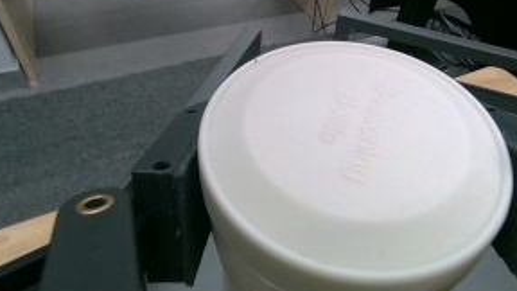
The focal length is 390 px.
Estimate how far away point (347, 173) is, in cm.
7.1
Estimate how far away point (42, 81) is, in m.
1.501
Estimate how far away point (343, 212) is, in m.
0.065
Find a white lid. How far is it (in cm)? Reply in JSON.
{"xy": [352, 151], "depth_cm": 7.4}
